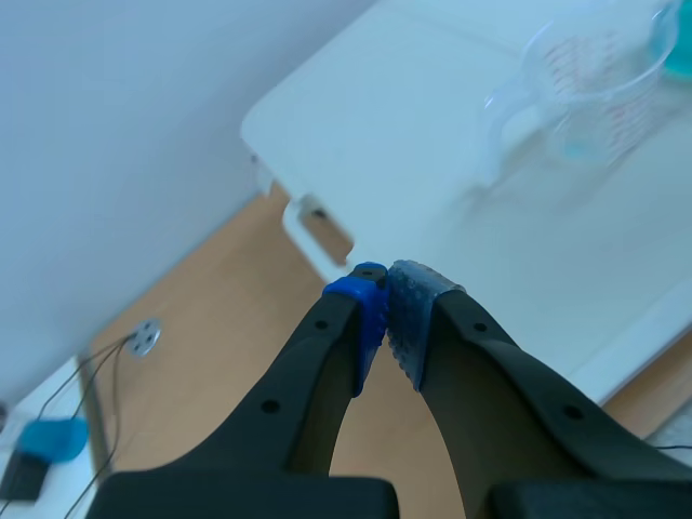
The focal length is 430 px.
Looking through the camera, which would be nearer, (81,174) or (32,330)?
(81,174)

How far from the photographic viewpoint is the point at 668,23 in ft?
1.060

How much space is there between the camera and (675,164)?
318mm

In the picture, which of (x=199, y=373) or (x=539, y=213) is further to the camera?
(x=199, y=373)

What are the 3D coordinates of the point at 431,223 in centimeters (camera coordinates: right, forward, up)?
(7.4, 38.0, 4.0)

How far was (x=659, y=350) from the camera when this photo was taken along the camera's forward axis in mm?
264

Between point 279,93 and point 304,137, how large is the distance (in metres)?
0.119

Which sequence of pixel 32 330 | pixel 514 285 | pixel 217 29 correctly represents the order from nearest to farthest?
pixel 514 285 → pixel 217 29 → pixel 32 330

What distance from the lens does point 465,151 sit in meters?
0.408

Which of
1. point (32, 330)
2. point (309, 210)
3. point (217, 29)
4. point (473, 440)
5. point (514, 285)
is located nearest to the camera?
point (473, 440)

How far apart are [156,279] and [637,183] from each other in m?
0.794

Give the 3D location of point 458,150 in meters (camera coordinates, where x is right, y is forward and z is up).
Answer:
(0.106, 0.412, 0.114)

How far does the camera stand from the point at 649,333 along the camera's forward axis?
10.58 inches

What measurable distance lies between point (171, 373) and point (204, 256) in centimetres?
22.7

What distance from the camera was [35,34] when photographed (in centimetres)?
53.2

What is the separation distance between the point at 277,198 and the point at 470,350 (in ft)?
2.497

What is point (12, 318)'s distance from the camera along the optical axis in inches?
28.36

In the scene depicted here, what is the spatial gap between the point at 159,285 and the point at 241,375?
1.001 feet

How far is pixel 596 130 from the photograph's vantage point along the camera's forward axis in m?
0.314

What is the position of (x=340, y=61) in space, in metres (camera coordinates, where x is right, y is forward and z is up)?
(-0.013, 0.572, 0.280)

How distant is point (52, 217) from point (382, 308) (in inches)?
28.71

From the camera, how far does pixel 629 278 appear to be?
29.0 cm

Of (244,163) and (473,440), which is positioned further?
(244,163)
